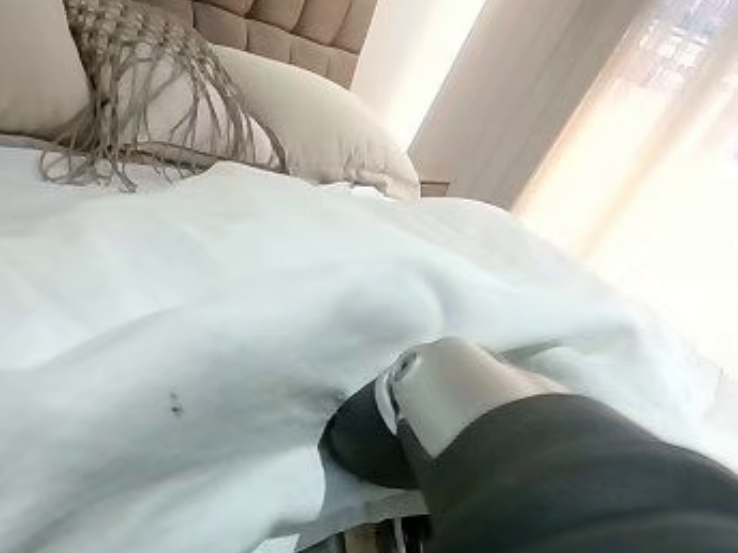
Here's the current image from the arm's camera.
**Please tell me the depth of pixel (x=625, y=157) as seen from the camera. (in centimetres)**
About 258.9 centimetres.

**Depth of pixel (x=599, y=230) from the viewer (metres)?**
2.707 metres or so.

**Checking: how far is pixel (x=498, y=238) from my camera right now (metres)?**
Close to 1.196 metres.

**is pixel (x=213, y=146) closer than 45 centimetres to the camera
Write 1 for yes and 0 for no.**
0

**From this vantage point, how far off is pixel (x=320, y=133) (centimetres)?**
It's 129.3 centimetres away.

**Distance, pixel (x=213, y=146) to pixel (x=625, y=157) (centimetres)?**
My estimate is 192.1 centimetres.

